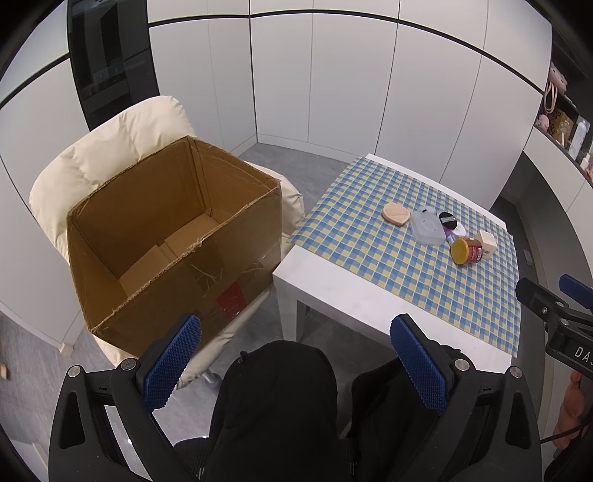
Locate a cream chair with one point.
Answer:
(111,145)

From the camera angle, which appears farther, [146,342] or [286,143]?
[286,143]

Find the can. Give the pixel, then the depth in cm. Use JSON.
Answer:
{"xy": [467, 250], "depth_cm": 37.5}

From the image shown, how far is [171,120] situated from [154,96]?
49.6cm

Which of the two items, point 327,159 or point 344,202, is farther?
point 327,159

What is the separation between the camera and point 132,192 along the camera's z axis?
348 mm

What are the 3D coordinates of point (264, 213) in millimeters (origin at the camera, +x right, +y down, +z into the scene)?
(-40, -47, 287)

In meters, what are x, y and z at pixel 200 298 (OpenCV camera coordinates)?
(-0.121, 0.061, 0.270)

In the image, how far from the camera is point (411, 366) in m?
0.080

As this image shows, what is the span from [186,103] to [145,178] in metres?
0.855

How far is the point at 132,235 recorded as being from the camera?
1.302ft

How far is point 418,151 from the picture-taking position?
1.147 meters

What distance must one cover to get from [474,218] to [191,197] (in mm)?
771

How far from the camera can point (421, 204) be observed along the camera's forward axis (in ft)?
1.748

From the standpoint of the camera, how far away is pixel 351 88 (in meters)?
1.044

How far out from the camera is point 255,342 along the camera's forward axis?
755 millimetres

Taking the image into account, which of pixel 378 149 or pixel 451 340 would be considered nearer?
pixel 451 340

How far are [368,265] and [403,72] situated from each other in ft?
3.768

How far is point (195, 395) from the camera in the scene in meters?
0.632
